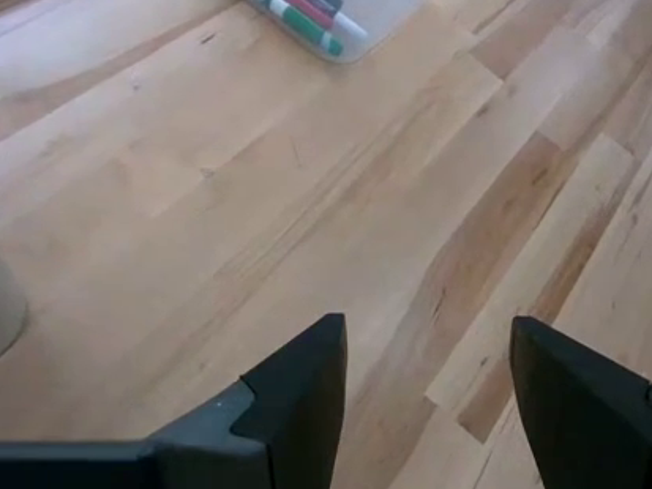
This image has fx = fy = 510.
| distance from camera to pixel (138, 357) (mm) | 268 |
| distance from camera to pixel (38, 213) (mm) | 290 |
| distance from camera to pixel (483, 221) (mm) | 343 |
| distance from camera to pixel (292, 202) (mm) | 322 |
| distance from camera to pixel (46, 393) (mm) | 255 |
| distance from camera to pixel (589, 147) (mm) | 394 |
